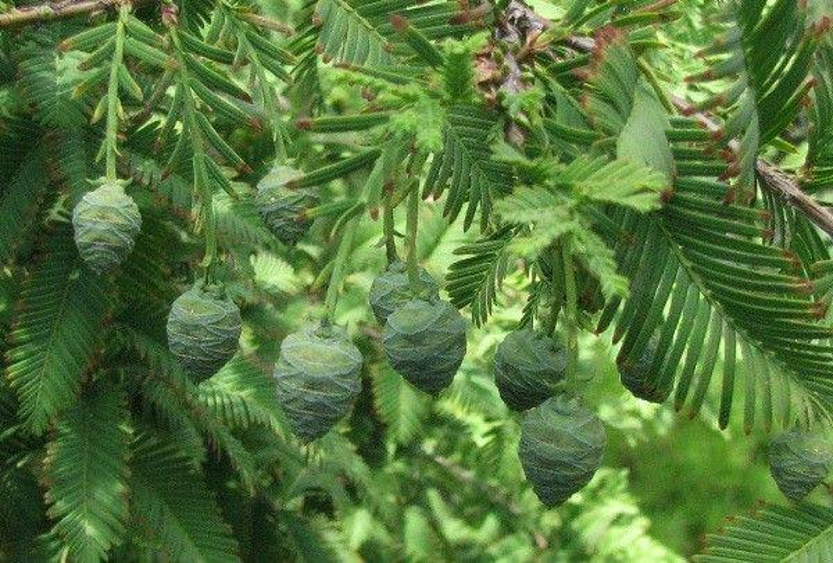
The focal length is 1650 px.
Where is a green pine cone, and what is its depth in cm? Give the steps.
Position in the image: (317, 380)
Edges: (307, 441), (326, 327)
Apparent size = √((326 − 307)² + (441 − 327)²) = 116 px
Real size ≈ 1.9 cm
Depth = focal length × real size / apparent size = 1650 × 1.9 / 116 = 27.0 cm
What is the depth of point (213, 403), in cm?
45.6
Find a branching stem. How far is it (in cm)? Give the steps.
Position in the image: (114, 98)
Edges: (108, 178), (122, 6)
Apparent size = √((122 − 108)² + (178 − 6)²) = 173 px
Real size ≈ 3.2 cm
Depth = focal length × real size / apparent size = 1650 × 3.2 / 173 = 30.5 cm
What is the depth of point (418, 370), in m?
0.271
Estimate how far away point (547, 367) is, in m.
0.280
